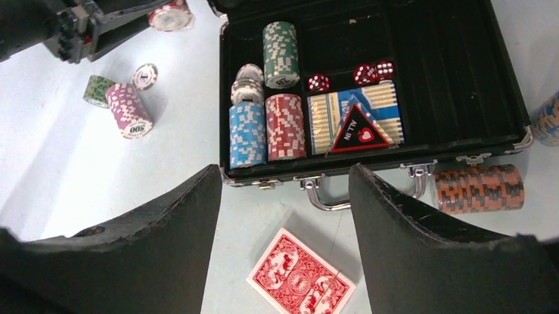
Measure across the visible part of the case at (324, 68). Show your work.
Real span ~ 29.7 cm
Edges: (220, 88), (501, 35)
Apparent span = sqrt((501 - 220)**2 + (88 - 35)**2) = 286 px
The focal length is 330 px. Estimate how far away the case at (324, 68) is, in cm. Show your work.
Distance = focal length * real span / apparent span = 330 * 29.7 / 286 = 34.3 cm
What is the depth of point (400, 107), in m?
0.324
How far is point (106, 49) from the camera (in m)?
0.296
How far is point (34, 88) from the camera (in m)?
0.537
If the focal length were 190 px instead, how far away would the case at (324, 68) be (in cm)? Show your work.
Distance = focal length * real span / apparent span = 190 * 29.7 / 286 = 19.7 cm
